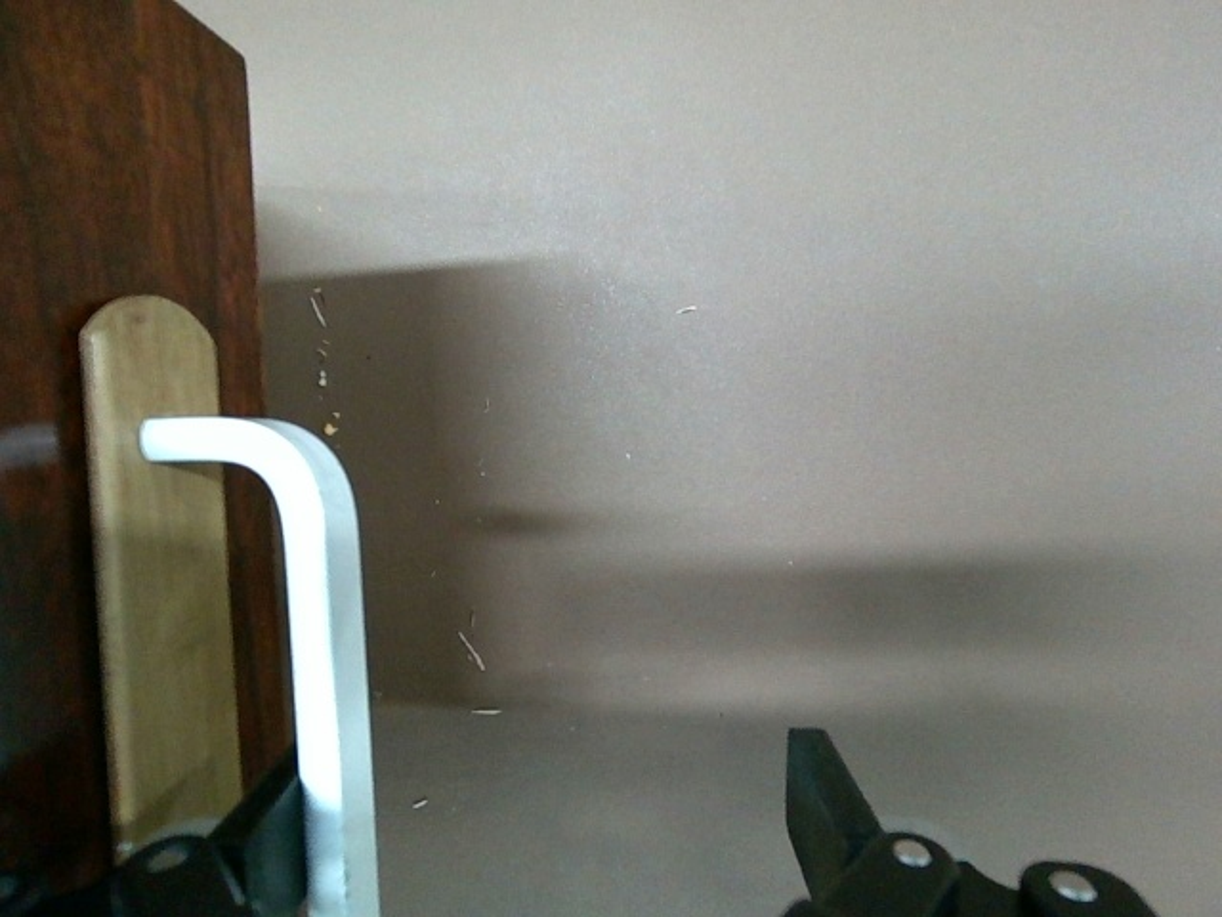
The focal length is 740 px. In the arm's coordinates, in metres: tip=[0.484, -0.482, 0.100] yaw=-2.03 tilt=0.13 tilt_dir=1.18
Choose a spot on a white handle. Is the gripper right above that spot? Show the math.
White handle: pixel (298, 469)
Going straight down, the gripper lands at: (628, 606)
Offset right in the picture: about -0.035 m
Offset up in the picture: about 0.066 m
Picture right, in the arm's axes = (cos(yaw), sin(yaw)) = (cos(-2.03), sin(-2.03)) = (-0.443, -0.896)
Picture up, in the arm's axes = (-sin(yaw), cos(yaw)) = (0.896, -0.443)
Move = offset right * picture right + offset up * picture up = -0.035 * (-0.443, -0.896) + 0.066 * (0.896, -0.443) = (0.075, 0.002) m
Target = tip + move = (0.484, -0.482) + (0.075, 0.002) = (0.559, -0.480) m
Distance to move = sqrt(0.075^2 + 0.002^2) = 0.075 m
Lined up (within 0.02 m)? 0.075 >= 0.02, so no
